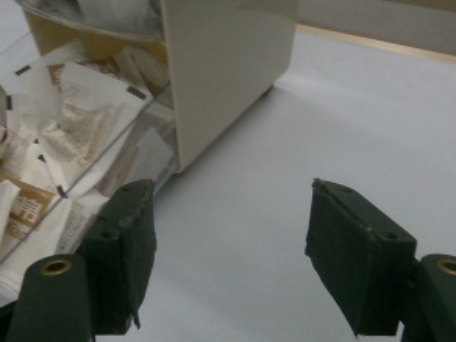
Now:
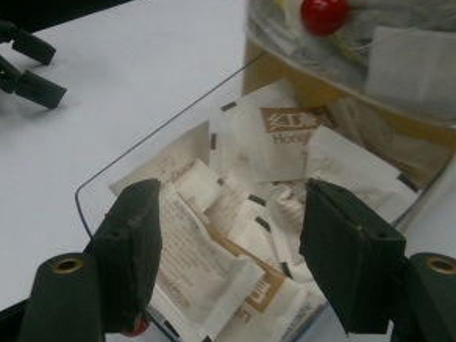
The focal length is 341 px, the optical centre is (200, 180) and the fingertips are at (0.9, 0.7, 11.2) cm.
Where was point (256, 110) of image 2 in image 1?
[45, 68]
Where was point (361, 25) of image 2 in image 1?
out of view
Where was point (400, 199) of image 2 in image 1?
[131, 106]
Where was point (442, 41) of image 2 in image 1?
out of view
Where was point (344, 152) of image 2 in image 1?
[87, 79]
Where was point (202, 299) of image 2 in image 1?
out of view
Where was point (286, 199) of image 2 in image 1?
[51, 130]
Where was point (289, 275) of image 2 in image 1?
[63, 195]
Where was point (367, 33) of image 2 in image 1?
out of view
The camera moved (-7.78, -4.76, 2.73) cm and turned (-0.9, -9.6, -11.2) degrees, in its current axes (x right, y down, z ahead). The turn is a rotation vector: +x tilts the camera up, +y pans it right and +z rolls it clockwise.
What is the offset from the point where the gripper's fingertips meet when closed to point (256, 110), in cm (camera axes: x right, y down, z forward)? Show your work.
Match in image 1: (45, 68)
Lens distortion: small
Corrected for the turn = (45, 68) rotated by (0.9, 9.6, 11.2) degrees = (132, 47)
Disparity in x = 132 - 256 = -124 px
Pixels from centre = 132 - 200 = -68 px
Depth = (focal length × move right - pixels from centre × move ahead) / disparity = (341 × (-7.78) - (-68) × 2.73) / (-124) = (-2652.98 - (-185.64)) / (-124) = -2467.34 / (-124) = 19.9 cm
Right of the camera = (x - centre x) × depth / focal length = (256 - 200) × 19.9 / 341 = 3.3 cm
Down from the camera = (y - centre y) × depth / focal length = (110 - 180) × 19.9 / 341 = -4.1 cm
From the fingertips = (right, down, depth) - fingertips = (3.3, -4.1, 19.9) - (0.9, 0.7, 11.2) = (2.4, -4.8, 8.7) cm
Would the fingertips close on that exact spot? no
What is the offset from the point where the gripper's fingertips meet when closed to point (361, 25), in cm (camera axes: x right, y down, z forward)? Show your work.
Match in image 1: out of view, so can't triangulate
Estimated depth ≈ 12.5 cm
Right of the camera ≈ 6.0 cm
Down from the camera ≈ -5.8 cm
From the fingertips = (right, down, depth) - fingertips = (6.0, -5.8, 12.5) - (0.9, 0.7, 11.2) = (5.1, -6.5, 1.3) cm
Would the fingertips close on that exact spot? no
